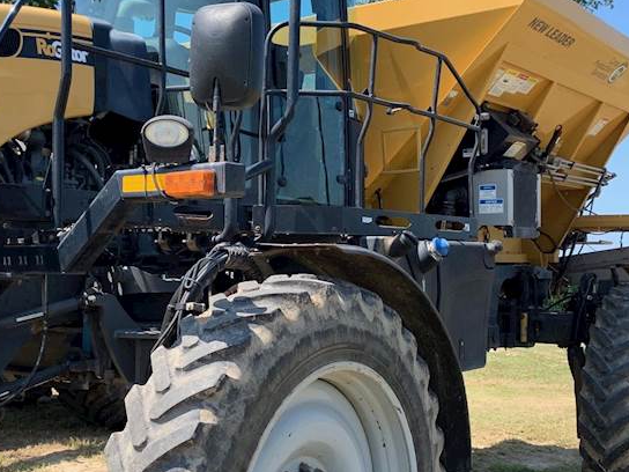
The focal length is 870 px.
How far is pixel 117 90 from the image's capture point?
3.67 metres

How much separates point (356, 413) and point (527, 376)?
1048 centimetres

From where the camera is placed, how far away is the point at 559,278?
6.69 m

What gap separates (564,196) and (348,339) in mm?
4464

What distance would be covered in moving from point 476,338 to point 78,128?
230 cm

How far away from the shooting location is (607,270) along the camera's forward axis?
252 inches

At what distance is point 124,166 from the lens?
12.3 ft

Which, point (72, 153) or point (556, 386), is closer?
point (72, 153)

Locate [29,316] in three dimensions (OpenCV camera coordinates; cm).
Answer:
(-105, 30, 310)

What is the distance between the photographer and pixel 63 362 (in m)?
3.39

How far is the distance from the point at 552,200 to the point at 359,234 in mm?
3415

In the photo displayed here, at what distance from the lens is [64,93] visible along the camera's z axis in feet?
9.72

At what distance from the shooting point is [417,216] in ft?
14.8

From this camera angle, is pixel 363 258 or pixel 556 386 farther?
pixel 556 386

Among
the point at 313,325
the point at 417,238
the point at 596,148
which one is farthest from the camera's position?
the point at 596,148

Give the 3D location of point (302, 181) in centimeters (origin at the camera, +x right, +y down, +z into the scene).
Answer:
(-6, -27, 422)

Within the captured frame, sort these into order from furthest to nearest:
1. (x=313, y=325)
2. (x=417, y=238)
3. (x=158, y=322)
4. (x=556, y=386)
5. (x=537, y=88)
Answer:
1. (x=556, y=386)
2. (x=537, y=88)
3. (x=417, y=238)
4. (x=158, y=322)
5. (x=313, y=325)

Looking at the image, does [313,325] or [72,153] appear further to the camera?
[72,153]

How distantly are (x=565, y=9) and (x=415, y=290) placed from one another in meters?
2.75

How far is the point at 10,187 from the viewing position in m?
2.95

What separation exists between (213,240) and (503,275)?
9.38 feet

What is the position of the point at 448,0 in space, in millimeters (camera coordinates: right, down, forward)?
(767, -1366, 5134)

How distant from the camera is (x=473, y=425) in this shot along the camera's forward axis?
28.7ft
